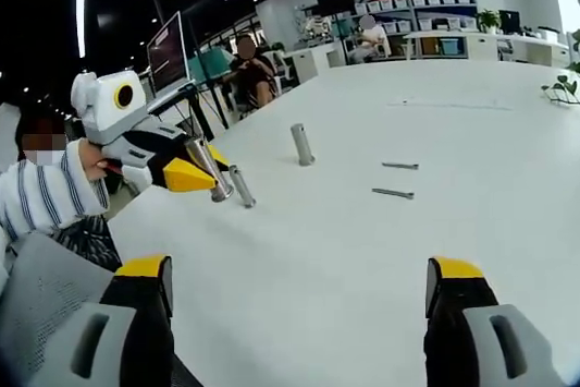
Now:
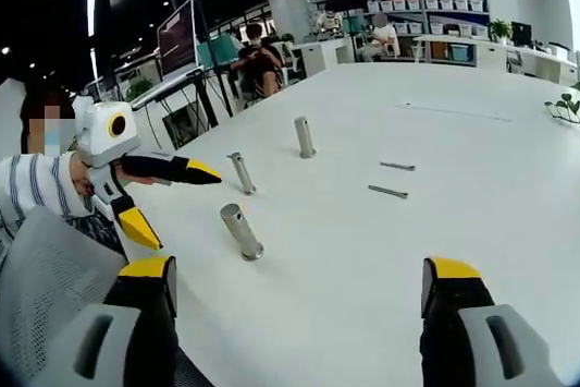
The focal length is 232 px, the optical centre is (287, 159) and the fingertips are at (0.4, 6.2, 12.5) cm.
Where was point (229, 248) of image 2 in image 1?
[230, 259]
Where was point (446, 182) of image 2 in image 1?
[450, 178]
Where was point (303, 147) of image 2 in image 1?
[301, 155]
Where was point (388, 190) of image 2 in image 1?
[392, 192]
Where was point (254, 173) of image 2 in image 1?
[252, 186]
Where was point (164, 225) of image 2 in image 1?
[165, 238]
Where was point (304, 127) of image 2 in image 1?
[301, 133]
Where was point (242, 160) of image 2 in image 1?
[239, 173]
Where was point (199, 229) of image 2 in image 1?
[200, 242]
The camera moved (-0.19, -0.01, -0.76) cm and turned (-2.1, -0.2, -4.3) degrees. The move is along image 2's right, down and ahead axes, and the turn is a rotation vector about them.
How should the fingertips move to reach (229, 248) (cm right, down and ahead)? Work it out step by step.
Same point in image 1: (230, 259)
Lens distortion: small
With the camera's turn undone = (230, 259) rotated by (2.1, 0.2, 4.3) degrees = (225, 245)
Shift in x = 225 − 229 = -4 px, too small to triangulate
Depth ≈ 24.4 cm
Right of the camera ≈ -6.7 cm
Down from the camera ≈ 10.0 cm
From the fingertips = (right, down, depth) − fingertips = (-6.7, 10.0, 24.4) − (0.4, 6.2, 12.5) = (-7.1, 3.8, 11.9) cm
Is that point where the fingertips would close? no
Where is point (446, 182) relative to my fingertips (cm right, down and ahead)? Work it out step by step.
Same point in image 1: (450, 178)
Lens distortion: too large to triangulate
Depth ≈ 24.1 cm
Right of the camera ≈ 20.0 cm
Down from the camera ≈ 2.9 cm
From the fingertips = (right, down, depth) − fingertips = (20.0, 2.9, 24.1) − (0.4, 6.2, 12.5) = (19.6, -3.3, 11.6) cm
Is that point where the fingertips would close? no
